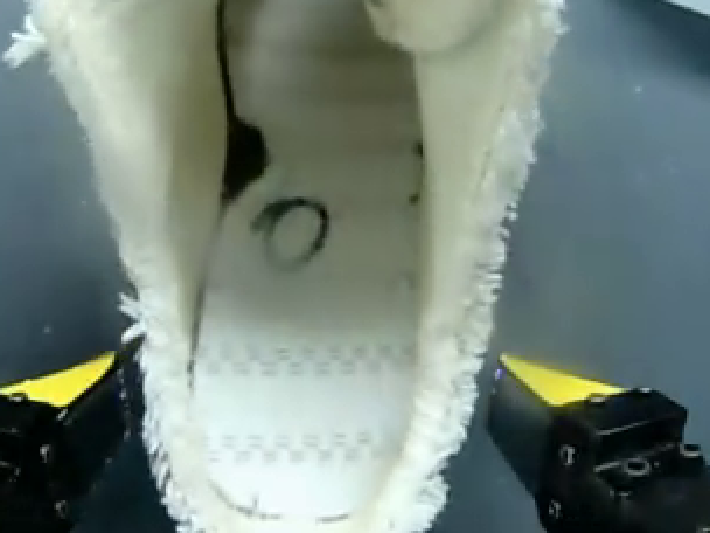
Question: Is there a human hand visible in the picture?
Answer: No, there isn't.

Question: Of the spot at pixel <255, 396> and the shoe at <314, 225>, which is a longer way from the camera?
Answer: shoe at <314, 225>

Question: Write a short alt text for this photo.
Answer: Frayed off-white shoe between two gripper fingers

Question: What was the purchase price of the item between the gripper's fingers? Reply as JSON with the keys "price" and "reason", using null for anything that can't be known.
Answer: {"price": null, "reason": "The photo doesn't show what the item cost."}

